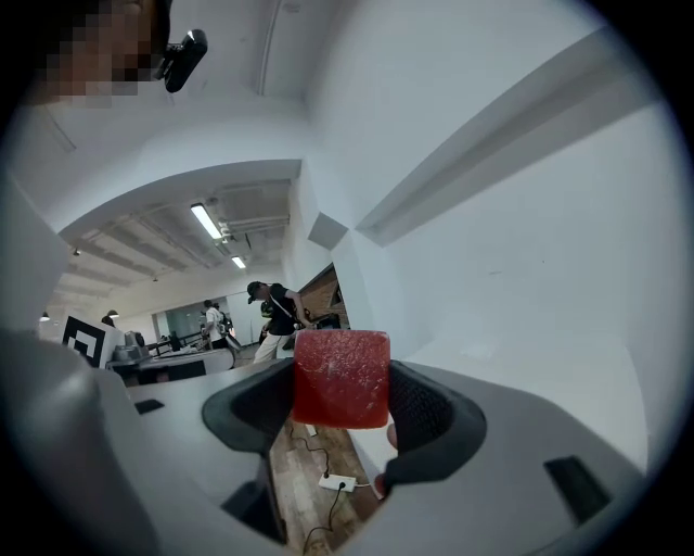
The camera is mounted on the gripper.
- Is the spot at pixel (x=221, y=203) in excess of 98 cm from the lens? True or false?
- True
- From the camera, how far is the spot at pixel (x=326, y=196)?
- About 95.7 cm
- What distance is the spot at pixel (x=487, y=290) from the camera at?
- About 50.4 cm
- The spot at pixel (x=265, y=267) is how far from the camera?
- About 592.5 cm
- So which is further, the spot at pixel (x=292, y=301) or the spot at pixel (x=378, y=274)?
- The spot at pixel (x=292, y=301)
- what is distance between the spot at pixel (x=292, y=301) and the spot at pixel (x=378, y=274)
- About 121.3 cm
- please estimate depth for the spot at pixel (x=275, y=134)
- About 100.5 cm
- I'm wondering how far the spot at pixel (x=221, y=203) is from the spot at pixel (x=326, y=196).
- About 266.1 cm
